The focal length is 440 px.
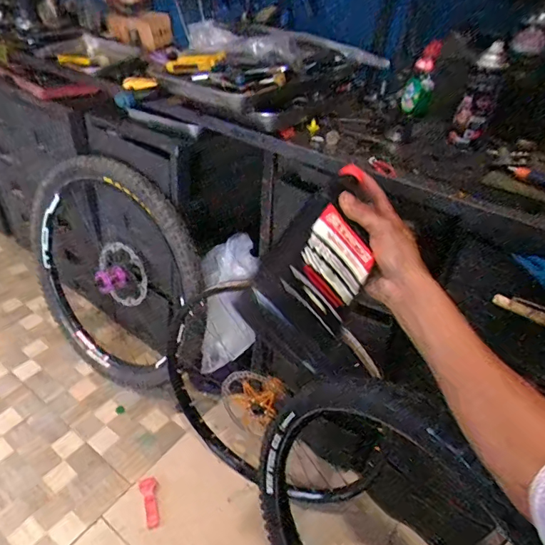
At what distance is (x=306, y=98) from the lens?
924 millimetres

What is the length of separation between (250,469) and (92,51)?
48.22 inches

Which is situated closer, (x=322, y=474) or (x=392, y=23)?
(x=392, y=23)

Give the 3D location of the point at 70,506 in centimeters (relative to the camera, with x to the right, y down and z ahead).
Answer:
(-52.2, 60.4, 112.4)

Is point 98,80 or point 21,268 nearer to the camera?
point 98,80

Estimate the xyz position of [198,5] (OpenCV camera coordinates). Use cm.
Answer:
(-21.1, -76.3, 124.6)

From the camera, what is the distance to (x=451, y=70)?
34.18 inches

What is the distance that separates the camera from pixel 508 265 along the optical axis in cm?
66.1

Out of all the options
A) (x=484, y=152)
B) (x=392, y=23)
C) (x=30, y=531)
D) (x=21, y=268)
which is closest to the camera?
(x=484, y=152)

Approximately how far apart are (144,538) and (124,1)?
5.109 ft

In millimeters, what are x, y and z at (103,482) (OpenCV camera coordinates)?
(-457, 569, 1180)

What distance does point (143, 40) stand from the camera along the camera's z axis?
1.349 m

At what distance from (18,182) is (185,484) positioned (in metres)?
1.426

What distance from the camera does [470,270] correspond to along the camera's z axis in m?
0.731

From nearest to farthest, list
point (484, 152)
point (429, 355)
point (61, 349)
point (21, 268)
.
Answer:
point (429, 355) → point (484, 152) → point (61, 349) → point (21, 268)

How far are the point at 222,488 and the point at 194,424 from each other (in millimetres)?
191

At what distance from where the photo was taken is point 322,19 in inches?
45.37

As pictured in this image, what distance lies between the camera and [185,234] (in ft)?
3.782

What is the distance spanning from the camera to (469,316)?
0.783 meters

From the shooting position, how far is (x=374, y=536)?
106.9cm

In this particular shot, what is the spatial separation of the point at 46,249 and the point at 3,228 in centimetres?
82.2

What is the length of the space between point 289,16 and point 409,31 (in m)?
0.312

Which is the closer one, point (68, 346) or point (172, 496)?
point (172, 496)
